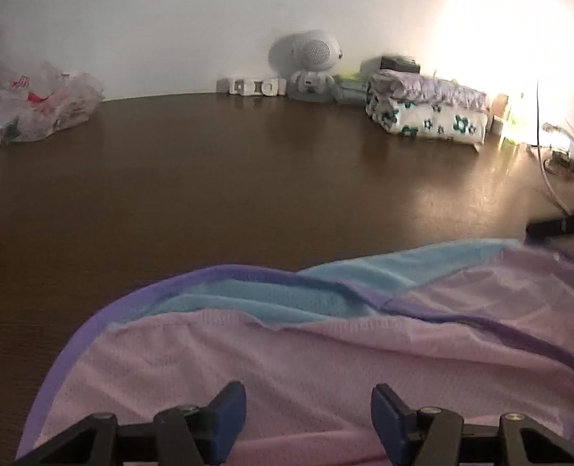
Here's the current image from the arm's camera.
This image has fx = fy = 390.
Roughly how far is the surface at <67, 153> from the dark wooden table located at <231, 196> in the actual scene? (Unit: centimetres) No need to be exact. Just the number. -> 26
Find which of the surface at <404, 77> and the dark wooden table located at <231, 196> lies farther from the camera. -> surface at <404, 77>
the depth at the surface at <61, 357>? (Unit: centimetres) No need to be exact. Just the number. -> 17
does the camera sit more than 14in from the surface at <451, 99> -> yes
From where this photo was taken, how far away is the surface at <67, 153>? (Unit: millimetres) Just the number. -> 427
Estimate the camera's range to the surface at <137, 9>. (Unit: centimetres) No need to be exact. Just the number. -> 60
